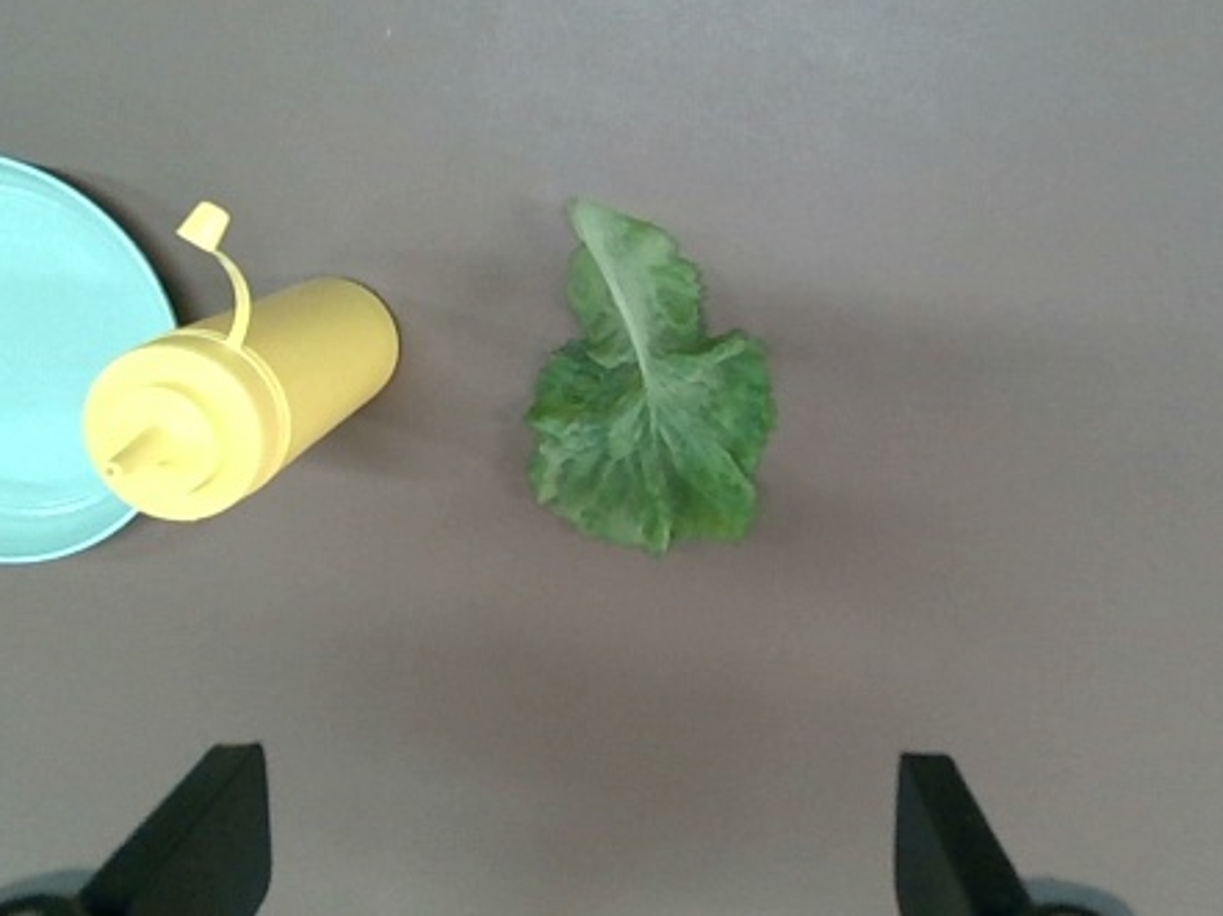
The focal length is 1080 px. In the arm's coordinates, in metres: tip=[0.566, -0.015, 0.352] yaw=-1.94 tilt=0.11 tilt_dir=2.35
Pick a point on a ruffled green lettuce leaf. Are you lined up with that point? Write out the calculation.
Ruffled green lettuce leaf: pixel (654, 397)
Where the gripper would land: (663, 364)
Offset right in the picture ≈ -0.004 m
Offset up in the picture ≈ -0.015 m
Picture right, in the arm's axes = (cos(yaw), sin(yaw)) = (cos(-1.94), sin(-1.94)) = (-0.361, -0.933)
Picture up, in the arm's axes = (-sin(yaw), cos(yaw)) = (0.933, -0.361)
Move = offset right × picture right + offset up × picture up = -0.004 × (-0.361, -0.933) + (-0.015) × (0.933, -0.361) = (-0.013, 0.009) m
Target = tip + move = (0.566, -0.015) + (-0.013, 0.009) = (0.553, -0.006) m
Distance to move = √((-0.013)² + 0.009²) = 0.016 m
Lined up (within 0.02 m)? 0.016 < 0.02, so yes
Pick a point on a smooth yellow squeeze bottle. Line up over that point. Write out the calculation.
Smooth yellow squeeze bottle: pixel (242, 397)
Where the gripper would land: (663, 364)
Offset right in the picture ≈ -0.135 m
Offset up in the picture ≈ 0.017 m (as if seen from straight overhead; perspective puts the point's pixel below the landing spot)
Picture right, in the arm's axes = (cos(yaw), sin(yaw)) = (cos(-1.94), sin(-1.94)) = (-0.361, -0.933)
Picture up, in the arm's axes = (-sin(yaw), cos(yaw)) = (0.933, -0.361)
Move = offset right × picture right + offset up × picture up = -0.135 × (-0.361, -0.933) + 0.017 × (0.933, -0.361) = (0.065, 0.120) m
Target = tip + move = (0.566, -0.015) + (0.065, 0.120) = (0.631, 0.105) m
Distance to move = √(0.065² + 0.120²) = 0.136 m
Lined up before the move (within 0.02 m)? 0.136 ≥ 0.02, so no
